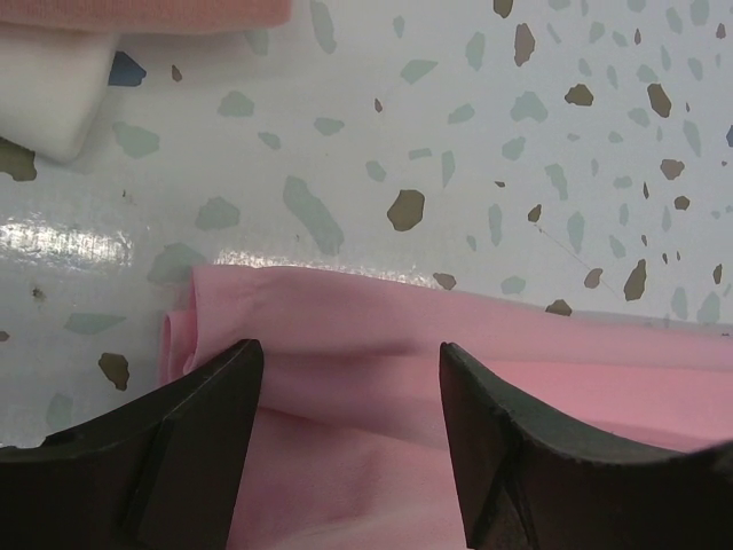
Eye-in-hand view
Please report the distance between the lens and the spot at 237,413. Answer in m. 0.122
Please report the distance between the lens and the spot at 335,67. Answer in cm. 16.7
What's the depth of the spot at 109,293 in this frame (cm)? 13.6
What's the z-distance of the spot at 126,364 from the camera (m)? 0.137
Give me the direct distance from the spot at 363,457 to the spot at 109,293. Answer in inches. 4.1
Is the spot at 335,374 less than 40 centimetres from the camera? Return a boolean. true
